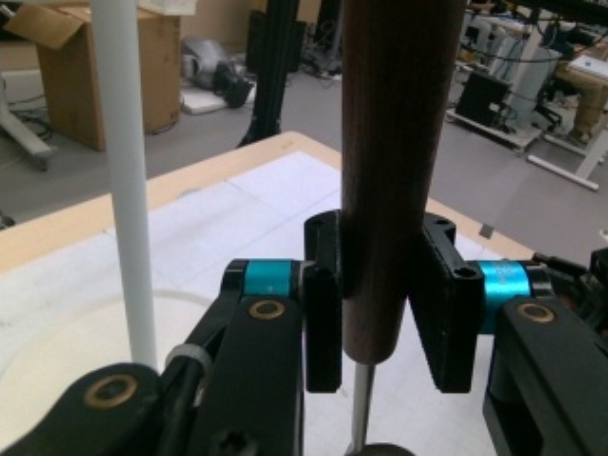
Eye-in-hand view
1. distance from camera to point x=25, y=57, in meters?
Approx. 2.31 m.
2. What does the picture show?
A black robot gripper holds a dark wooden handle with a metal shaft over a white-topped table in a cluttered room.
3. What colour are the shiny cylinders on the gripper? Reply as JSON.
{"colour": "teal"}
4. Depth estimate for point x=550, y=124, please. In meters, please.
Approx. 3.39 m.
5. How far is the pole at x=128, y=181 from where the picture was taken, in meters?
Approx. 0.24 m.
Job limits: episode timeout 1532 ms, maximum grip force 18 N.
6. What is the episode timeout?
The episode timeout is 1532 ms.
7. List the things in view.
Gripper, wooden handle, white pole, table, cardboard box, cables
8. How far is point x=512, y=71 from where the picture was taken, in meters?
Approx. 3.10 m.
